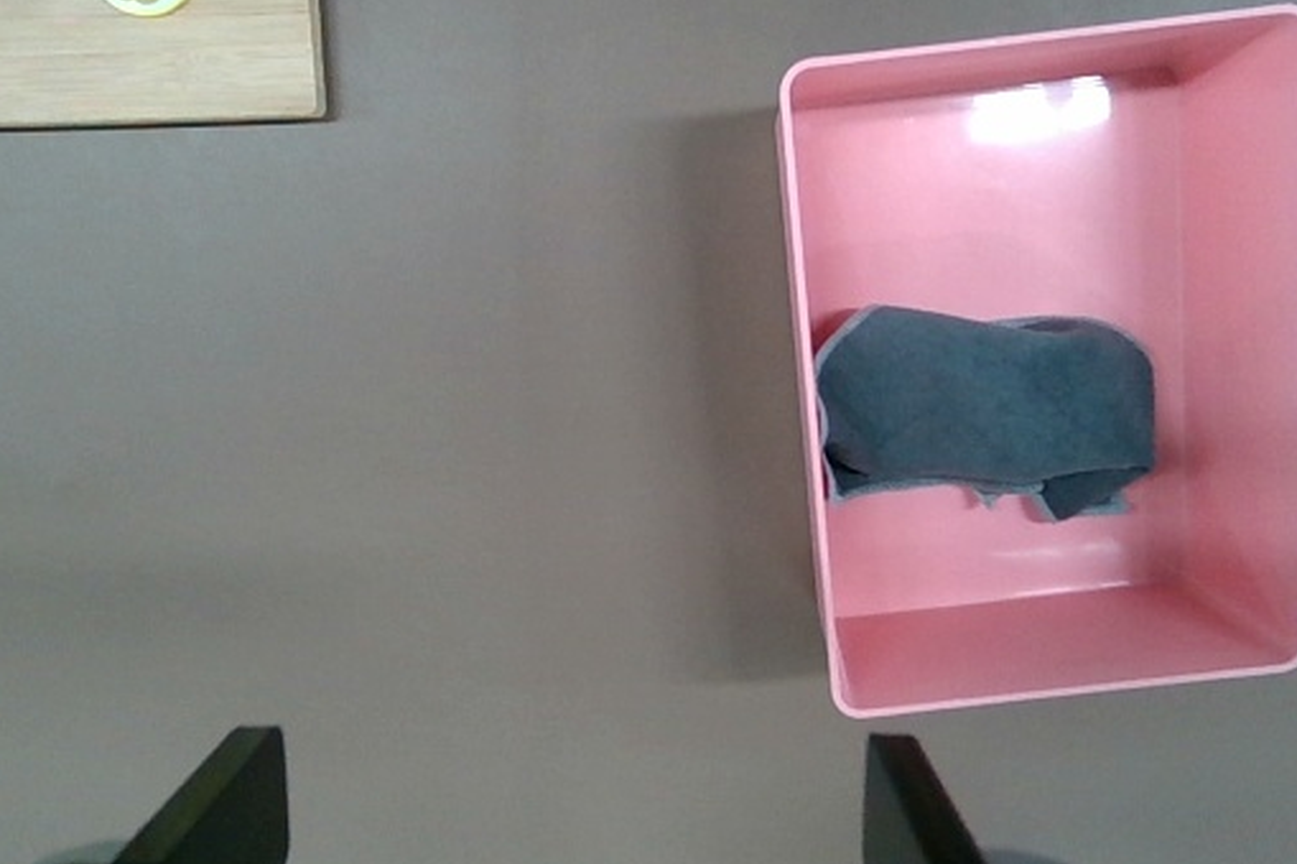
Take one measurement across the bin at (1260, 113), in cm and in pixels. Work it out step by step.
Real size ≈ 32.4 cm
Edges: (1039, 34), (1102, 688)
Apparent size = √((1102 − 1039)² + (688 − 34)²) = 657 px
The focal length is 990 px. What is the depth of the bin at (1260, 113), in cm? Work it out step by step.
Distance from the camera = focal length × real size / apparent size = 990 × 32.4 / 657 = 48.8 cm
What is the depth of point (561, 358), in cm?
56.7
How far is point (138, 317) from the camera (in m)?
0.564
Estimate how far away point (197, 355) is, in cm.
56.8
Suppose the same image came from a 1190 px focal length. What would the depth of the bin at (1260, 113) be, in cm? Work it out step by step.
Distance from the camera = focal length × real size / apparent size = 1190 × 32.4 / 657 = 58.7 cm
